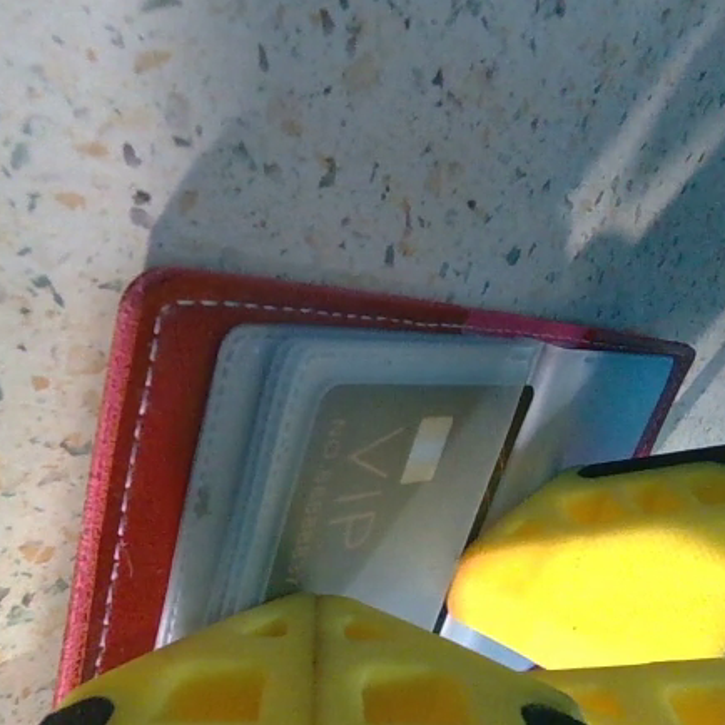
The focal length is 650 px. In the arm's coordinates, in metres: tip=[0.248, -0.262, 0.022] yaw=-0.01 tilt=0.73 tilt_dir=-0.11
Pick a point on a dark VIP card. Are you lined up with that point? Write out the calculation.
Dark VIP card: pixel (400, 460)
Where the gripper would land, going straight down: (259, 580)
Gap right in the image ≈ 0.020 m
Gap up in the image ≈ 0.018 m
Image right, in the arm's axes = (cos(yaw), sin(yaw)) = (cos(-0.01), sin(-0.01)) = (1.000, -0.010)
Image up, in the arm's axes = (-sin(yaw), cos(yaw)) = (0.010, 1.000)
Move = gap right · image right + gap up · image up = 0.020 · (1.000, -0.010) + 0.018 · (0.010, 1.000) = (0.020, 0.018) m
Target = tip + move = (0.248, -0.262) + (0.020, 0.018) = (0.268, -0.244) m
Distance to move = √(0.020² + 0.018²) = 0.027 m
Lined up (within 0.02 m)? 0.027 ≥ 0.02, so no
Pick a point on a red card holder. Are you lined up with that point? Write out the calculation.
Red card holder: pixel (177, 314)
Where the gripper would land, going straight down: (259, 580)
Gap right in the image ≈ -0.011 m
Gap up in the image ≈ 0.049 m
Image right, in the arm's axes = (cos(yaw), sin(yaw)) = (cos(-0.01), sin(-0.01)) = (1.000, -0.010)
Image up, in the arm's axes = (-sin(yaw), cos(yaw)) = (0.010, 1.000)
Move = gap right · image right + gap up · image up = -0.011 · (1.000, -0.010) + 0.049 · (0.010, 1.000) = (-0.011, 0.049) m
Target = tip + move = (0.248, -0.262) + (-0.011, 0.049) = (0.237, -0.213) m
Distance to move = √((-0.011)² + 0.049²) = 0.050 m
Lined up (within 0.02 m)? 0.050 ≥ 0.02, so no
